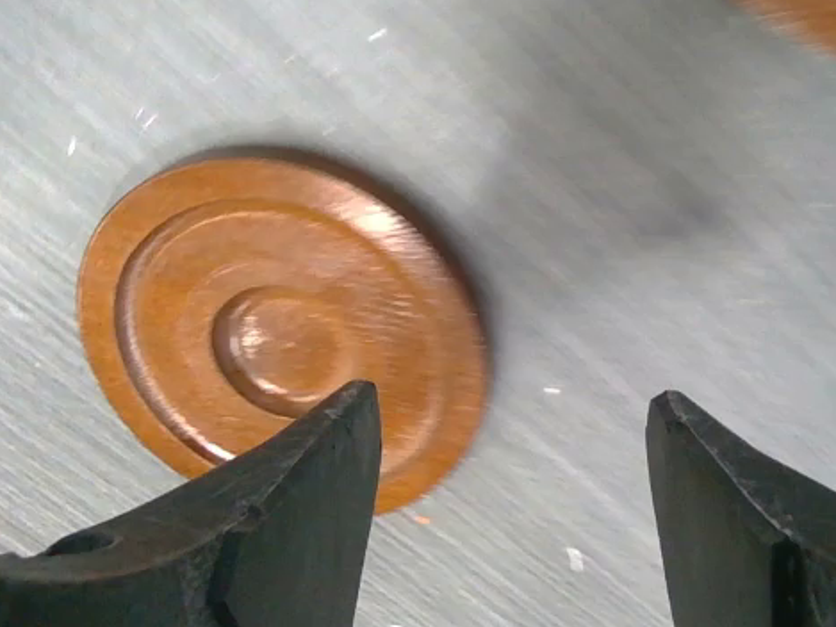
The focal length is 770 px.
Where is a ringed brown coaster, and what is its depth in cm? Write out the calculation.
Pixel: (277, 289)
Edge pixels: (80, 282), (486, 360)
Size in pixels = sqrt((486 - 80)**2 + (360 - 282)**2) = 413 px
True size ~ 10.6 cm
Depth = focal length * true size / size in pixels = 770 * 10.6 / 413 = 19.8 cm
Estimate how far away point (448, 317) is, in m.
0.191
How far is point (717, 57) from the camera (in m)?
0.164
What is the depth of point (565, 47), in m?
0.166
